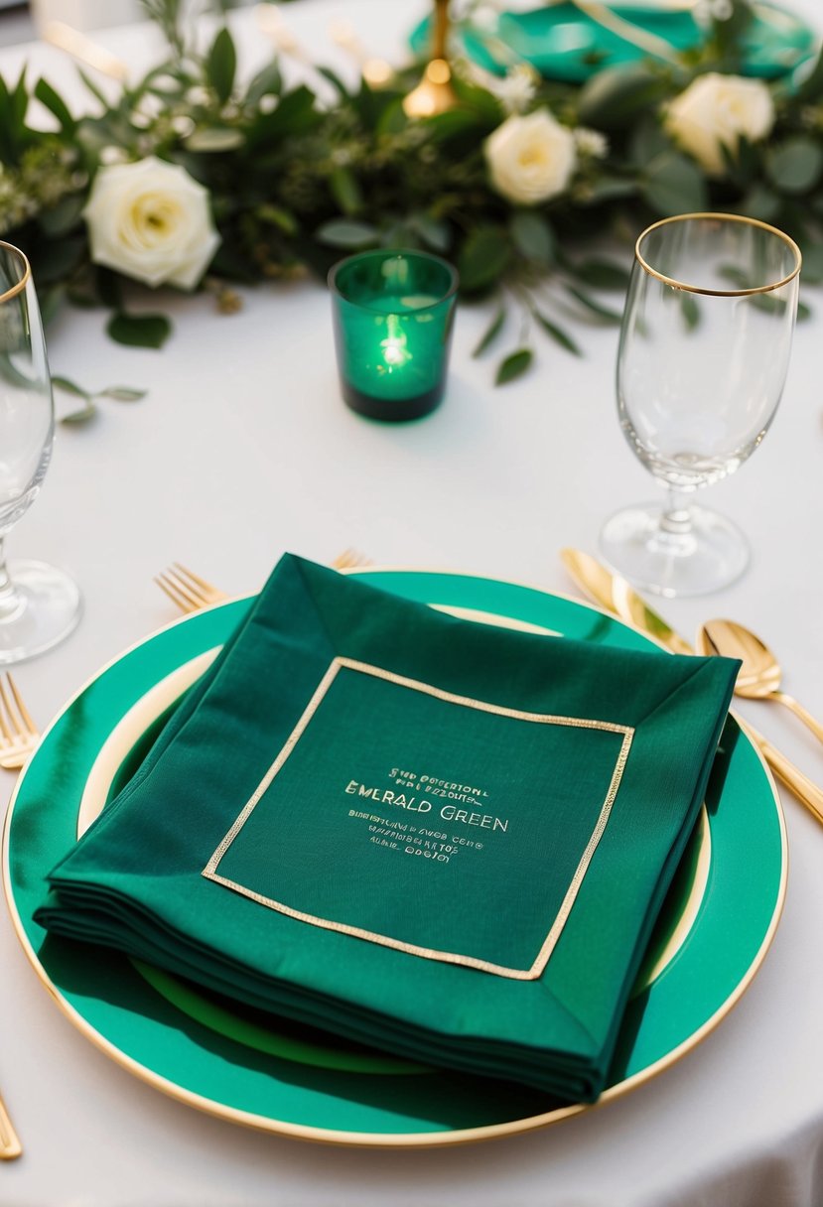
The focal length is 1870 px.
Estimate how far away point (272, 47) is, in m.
1.23
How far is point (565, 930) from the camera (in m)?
0.65
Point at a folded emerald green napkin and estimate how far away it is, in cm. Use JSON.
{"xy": [408, 831], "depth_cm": 68.2}
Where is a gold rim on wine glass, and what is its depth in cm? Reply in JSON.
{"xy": [720, 292], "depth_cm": 78.5}
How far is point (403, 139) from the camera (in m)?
1.05
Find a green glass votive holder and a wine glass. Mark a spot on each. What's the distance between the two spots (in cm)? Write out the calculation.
Green glass votive holder: at (392, 331), depth ≈ 91.2 cm
Wine glass: at (698, 387), depth ≈ 85.1 cm
Offset in the image plane ≈ 14.3 cm
Depth offset = 91.2 - 85.1 = 6.1 cm
Total distance = √(offset in the image plane² + depth offset²) = √(14.3² + 6.1²) = 15.5 cm
